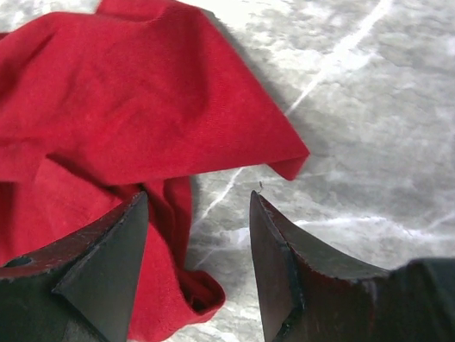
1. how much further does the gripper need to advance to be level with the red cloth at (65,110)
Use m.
The red cloth at (65,110) is 0.055 m ahead.
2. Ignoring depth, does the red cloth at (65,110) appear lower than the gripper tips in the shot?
No.
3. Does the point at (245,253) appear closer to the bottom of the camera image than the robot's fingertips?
Yes.
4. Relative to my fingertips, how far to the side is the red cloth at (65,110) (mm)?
Best guess: 73 mm left.
